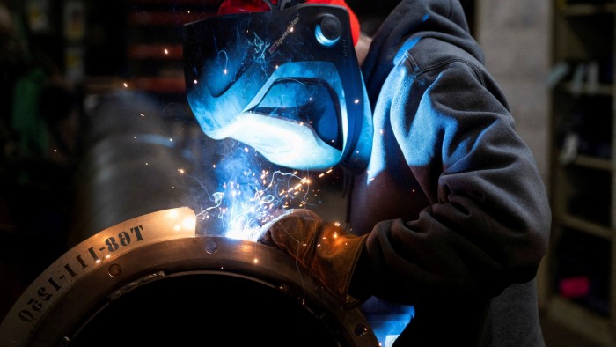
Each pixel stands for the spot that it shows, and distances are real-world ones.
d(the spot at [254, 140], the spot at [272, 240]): 0.8 ft
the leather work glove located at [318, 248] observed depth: 5.5 ft
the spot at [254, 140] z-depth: 6.1 ft
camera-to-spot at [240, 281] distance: 5.4 ft
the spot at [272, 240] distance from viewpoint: 5.6 ft
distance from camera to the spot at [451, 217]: 5.3 ft
